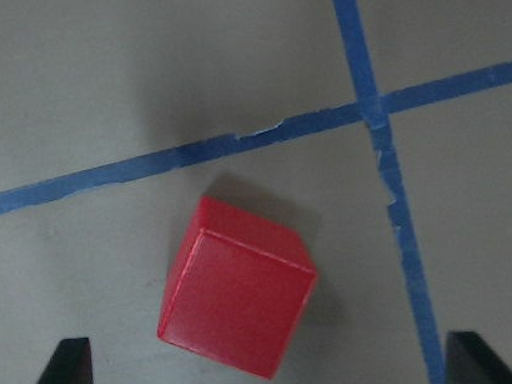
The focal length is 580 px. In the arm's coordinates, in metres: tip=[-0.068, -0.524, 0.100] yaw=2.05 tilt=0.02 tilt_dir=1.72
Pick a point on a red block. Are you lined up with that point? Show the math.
Red block: pixel (235, 289)
Spot straight below the gripper: (251, 275)
Error right in the picture ≈ -0.006 m
Error up in the picture ≈ -0.006 m
Picture right, in the arm's axes = (cos(yaw), sin(yaw)) = (cos(2.05), sin(2.05)) = (-0.461, 0.887)
Picture up, in the arm's axes = (-sin(yaw), cos(yaw)) = (-0.887, -0.461)
Move = error right × picture right + error up × picture up = -0.006 × (-0.461, 0.887) + (-0.006) × (-0.887, -0.461) = (0.008, -0.003) m
New position = tip + move = (-0.068, -0.524) + (0.008, -0.003) = (-0.060, -0.527) m
Length of the move = √(0.008² + (-0.003)²) = 0.009 m
Lined up (within 0.02 m)? 0.009 < 0.02, so yes
